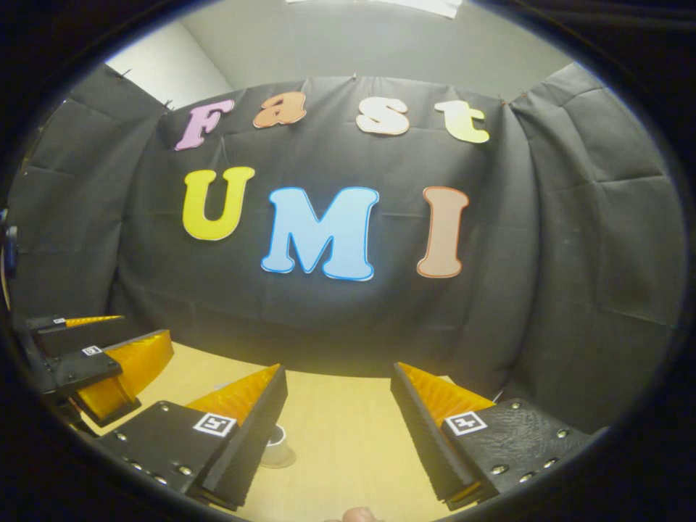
The spot at pixel (404, 277) is how far from the camera (m)?
Answer: 0.653
Can you tell how far the spot at pixel (533, 241) is from the camera (m)?
Answer: 0.613
Any idea how far the spot at pixel (368, 425) is from the spot at pixel (404, 277) (m)?
Answer: 0.465
How far are the spot at pixel (394, 135) and the spot at pixel (212, 339) from each other (m)?
Answer: 1.062
Looking at this photo, is the spot at pixel (368, 425) farther from the camera than the spot at pixel (242, 301)?
Answer: No.
Next, the distance between the spot at pixel (293, 152) and the spot at pixel (533, 241). Measure in m.
Answer: 0.907
What's the depth of the spot at pixel (212, 339) in this frame (m)?
Answer: 0.705
